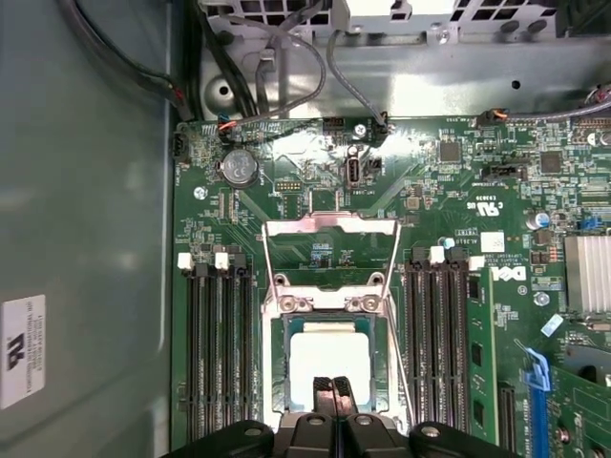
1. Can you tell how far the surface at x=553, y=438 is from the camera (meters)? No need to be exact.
0.19 m.
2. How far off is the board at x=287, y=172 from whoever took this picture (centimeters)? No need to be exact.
22 cm.
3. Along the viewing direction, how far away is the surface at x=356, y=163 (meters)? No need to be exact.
The camera is 0.21 m from the surface at x=356, y=163.
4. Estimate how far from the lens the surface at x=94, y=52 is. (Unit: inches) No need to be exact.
I'd say 6 in.
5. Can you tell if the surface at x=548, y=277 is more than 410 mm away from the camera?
Nope
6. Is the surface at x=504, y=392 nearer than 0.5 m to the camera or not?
Yep
